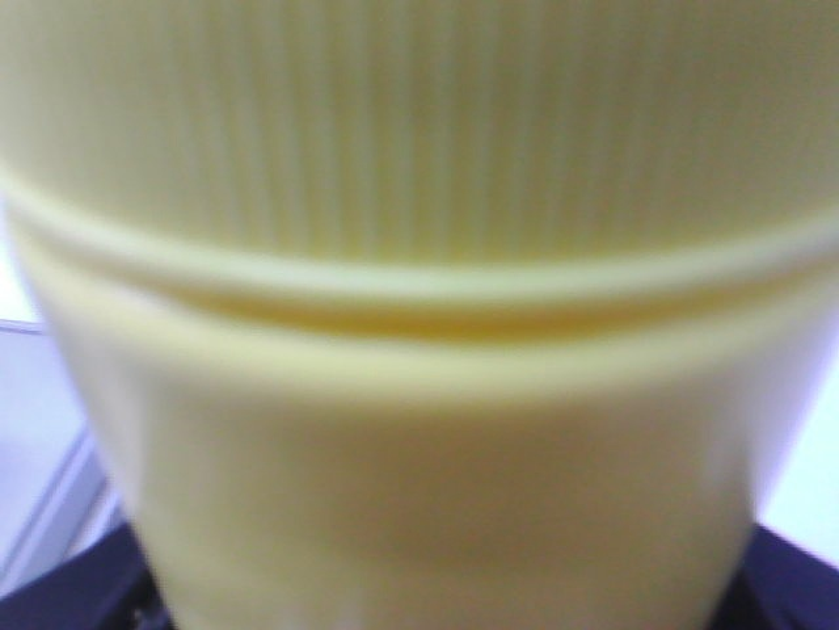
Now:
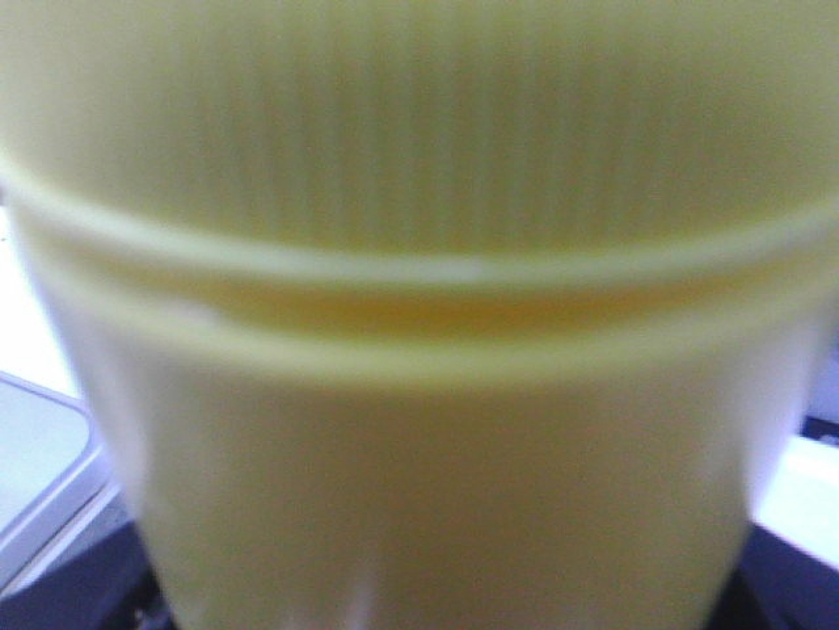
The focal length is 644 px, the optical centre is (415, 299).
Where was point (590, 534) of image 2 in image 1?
on the gripper
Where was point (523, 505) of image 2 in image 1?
on the gripper
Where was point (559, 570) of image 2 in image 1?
on the gripper
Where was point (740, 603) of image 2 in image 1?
on the gripper
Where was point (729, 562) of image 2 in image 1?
on the gripper
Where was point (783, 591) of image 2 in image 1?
on the gripper
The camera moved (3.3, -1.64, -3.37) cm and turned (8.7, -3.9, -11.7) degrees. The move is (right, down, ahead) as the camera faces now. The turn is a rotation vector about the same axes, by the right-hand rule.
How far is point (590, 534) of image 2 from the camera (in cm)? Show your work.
In image 1: it moves with the camera, so can't triangulate
Depth: about 7.8 cm
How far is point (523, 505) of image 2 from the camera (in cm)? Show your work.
In image 1: it moves with the camera, so can't triangulate
Depth: about 9.6 cm
